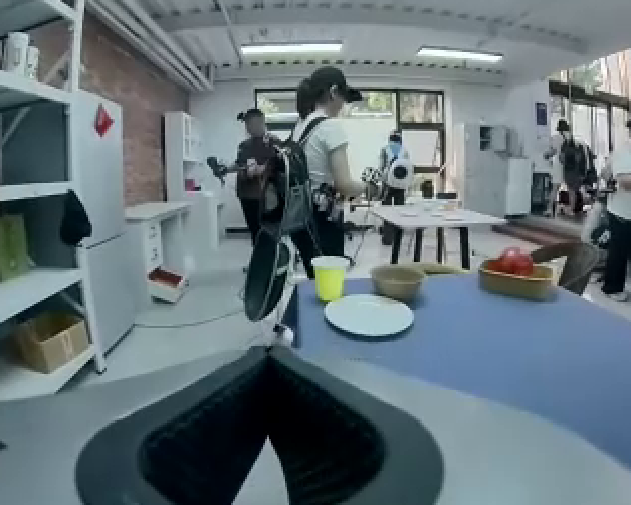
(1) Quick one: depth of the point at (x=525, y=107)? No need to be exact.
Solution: 4.82 m
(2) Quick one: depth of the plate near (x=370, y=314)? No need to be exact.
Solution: 0.56 m
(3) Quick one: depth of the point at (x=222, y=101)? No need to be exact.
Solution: 4.41 m
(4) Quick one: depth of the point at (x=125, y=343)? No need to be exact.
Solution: 1.74 m
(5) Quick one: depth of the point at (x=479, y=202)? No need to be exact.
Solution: 5.01 m
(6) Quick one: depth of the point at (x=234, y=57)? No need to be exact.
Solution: 3.95 m
